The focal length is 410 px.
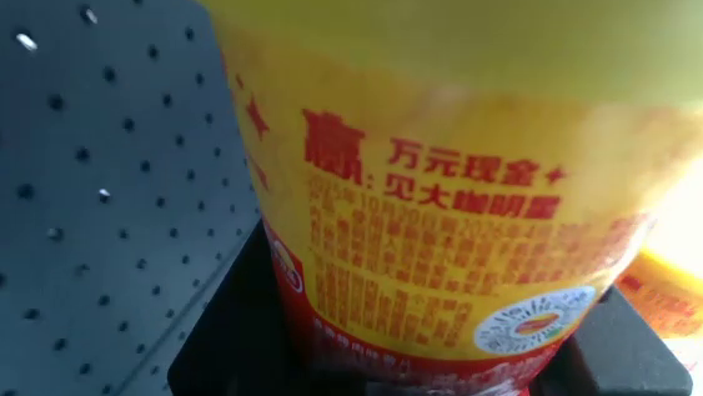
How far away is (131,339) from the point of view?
246mm

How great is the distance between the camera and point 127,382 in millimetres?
253

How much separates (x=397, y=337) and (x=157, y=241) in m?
0.228

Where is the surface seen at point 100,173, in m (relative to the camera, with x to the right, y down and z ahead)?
(-0.120, -0.012, 0.200)

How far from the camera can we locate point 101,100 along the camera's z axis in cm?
19.1

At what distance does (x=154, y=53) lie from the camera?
0.215 m

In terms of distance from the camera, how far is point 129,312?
0.785 feet

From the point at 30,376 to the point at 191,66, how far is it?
0.576 feet

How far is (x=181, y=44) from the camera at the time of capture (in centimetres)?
23.1

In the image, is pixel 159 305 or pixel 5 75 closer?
pixel 5 75

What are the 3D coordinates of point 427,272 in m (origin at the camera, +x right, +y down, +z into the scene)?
(0.009, 0.009, 0.049)

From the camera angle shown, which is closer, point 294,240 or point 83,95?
point 294,240

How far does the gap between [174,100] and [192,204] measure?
0.232ft

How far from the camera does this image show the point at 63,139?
178mm

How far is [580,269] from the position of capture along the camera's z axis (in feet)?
0.158

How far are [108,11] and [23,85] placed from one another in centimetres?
5.0

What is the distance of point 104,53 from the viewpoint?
187 millimetres

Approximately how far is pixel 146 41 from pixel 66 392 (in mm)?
183

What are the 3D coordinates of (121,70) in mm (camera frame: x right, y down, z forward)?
(-109, -61, 198)

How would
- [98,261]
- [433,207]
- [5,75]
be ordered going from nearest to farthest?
[433,207], [5,75], [98,261]

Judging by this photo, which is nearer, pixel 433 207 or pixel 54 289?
pixel 433 207

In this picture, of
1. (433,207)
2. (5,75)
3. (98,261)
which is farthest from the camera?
(98,261)
